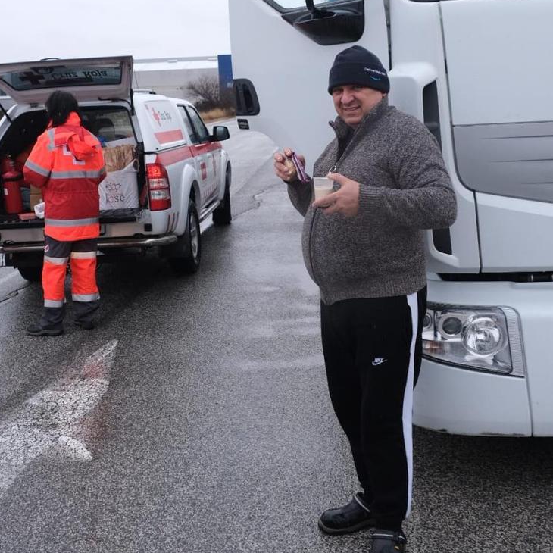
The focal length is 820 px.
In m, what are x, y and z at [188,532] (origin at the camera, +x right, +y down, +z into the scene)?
(-0.37, 1.08, 3.44)

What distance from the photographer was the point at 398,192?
272 centimetres

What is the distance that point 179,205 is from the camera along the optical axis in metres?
7.88

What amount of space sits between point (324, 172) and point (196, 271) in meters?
5.78

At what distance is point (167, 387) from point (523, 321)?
2.76 m

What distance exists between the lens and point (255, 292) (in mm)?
7898

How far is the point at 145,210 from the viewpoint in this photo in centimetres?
756

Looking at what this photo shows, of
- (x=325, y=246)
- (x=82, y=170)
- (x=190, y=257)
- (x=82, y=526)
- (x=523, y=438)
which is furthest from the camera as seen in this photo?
(x=190, y=257)

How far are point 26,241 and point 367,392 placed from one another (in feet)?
17.5

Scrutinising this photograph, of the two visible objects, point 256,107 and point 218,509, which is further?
point 256,107

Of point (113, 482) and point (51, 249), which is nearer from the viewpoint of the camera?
point (113, 482)

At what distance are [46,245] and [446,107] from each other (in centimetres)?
437

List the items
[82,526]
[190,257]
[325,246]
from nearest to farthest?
[325,246]
[82,526]
[190,257]

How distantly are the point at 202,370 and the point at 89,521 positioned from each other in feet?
7.02

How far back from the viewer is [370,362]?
3.01 metres

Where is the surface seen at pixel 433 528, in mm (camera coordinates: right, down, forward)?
(654, 1048, 3397)

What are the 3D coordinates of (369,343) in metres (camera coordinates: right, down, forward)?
(0.34, 0.25, 3.01)

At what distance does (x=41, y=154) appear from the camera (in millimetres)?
6439

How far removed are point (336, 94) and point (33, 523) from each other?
2.25 meters

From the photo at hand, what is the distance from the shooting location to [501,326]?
129 inches

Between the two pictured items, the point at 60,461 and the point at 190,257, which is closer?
the point at 60,461

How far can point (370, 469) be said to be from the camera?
124 inches

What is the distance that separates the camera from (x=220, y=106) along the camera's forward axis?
59075 mm
